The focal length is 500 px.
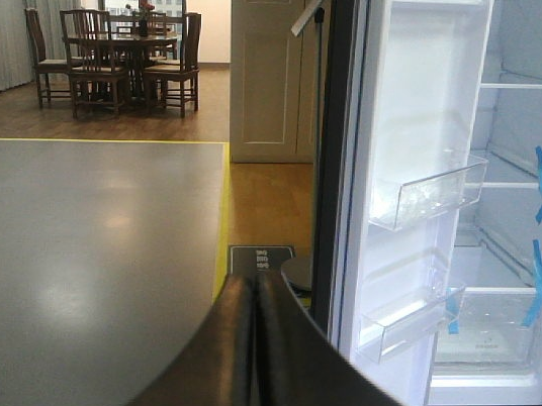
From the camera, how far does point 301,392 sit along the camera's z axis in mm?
71

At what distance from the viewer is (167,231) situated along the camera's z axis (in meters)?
2.478

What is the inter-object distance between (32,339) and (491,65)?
1697mm

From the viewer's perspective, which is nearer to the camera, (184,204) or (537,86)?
(537,86)

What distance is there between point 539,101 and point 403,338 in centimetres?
79.0

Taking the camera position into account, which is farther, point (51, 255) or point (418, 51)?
point (51, 255)

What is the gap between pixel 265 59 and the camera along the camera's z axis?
11.478ft

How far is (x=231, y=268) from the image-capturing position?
214.5cm

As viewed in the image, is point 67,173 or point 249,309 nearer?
point 249,309

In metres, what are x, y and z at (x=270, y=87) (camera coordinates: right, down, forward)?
(-0.003, -0.837, 3.578)

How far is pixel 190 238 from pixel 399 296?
4.882ft

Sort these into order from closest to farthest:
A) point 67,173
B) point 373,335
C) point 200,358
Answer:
1. point 200,358
2. point 373,335
3. point 67,173

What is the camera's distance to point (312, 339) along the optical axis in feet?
0.288

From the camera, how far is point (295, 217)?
2.709m

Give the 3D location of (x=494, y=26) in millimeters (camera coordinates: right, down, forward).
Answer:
(673, -533, 1520)

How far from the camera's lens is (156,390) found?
2.78 inches

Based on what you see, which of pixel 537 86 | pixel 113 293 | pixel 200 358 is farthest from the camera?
pixel 113 293

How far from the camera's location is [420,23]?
85.3 centimetres

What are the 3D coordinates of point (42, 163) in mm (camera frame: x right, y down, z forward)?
(-1613, -283, 3494)

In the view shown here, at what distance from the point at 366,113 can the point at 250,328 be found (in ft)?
2.499

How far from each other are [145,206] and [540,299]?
2.034 metres

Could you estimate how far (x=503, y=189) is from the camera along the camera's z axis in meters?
1.557

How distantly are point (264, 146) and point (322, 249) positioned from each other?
287.0cm
